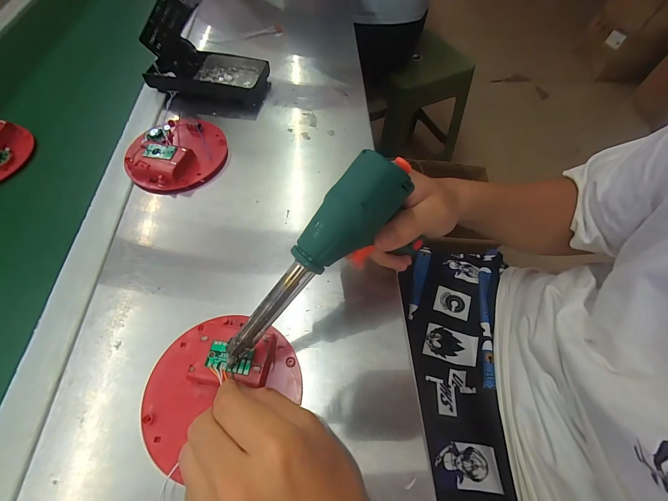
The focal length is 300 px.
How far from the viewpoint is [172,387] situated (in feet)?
0.803

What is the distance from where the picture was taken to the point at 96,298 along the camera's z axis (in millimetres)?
293

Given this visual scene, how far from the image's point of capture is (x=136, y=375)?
0.254 meters

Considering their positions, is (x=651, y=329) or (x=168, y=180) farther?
(x=168, y=180)

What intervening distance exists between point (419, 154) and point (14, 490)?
174.8cm

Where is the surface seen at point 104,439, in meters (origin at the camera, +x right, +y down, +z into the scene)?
(-0.177, 0.145, 0.233)

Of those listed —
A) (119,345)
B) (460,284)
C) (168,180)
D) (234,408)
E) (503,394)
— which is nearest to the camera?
(234,408)

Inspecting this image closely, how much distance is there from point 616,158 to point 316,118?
359 mm

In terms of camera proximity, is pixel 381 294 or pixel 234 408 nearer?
pixel 234 408

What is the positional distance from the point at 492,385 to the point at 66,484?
1.271ft

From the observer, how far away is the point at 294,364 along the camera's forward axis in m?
0.256

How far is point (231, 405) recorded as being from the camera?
174 mm

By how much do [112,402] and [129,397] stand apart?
0.013 meters

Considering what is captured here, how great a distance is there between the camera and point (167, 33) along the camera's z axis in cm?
41.3

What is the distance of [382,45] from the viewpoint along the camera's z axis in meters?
0.930

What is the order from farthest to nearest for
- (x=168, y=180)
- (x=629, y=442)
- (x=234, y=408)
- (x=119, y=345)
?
(x=168, y=180) > (x=119, y=345) > (x=629, y=442) > (x=234, y=408)

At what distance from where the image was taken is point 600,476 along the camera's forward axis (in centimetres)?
26.6

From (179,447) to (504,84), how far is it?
86.83 inches

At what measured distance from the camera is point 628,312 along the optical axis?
24.2 cm

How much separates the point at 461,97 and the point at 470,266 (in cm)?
84.5

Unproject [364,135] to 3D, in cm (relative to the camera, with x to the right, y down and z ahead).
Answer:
(4.1, -15.8, 41.4)

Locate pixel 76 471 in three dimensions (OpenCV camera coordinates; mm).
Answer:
(-190, 163, 223)

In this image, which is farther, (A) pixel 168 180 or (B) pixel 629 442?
(A) pixel 168 180
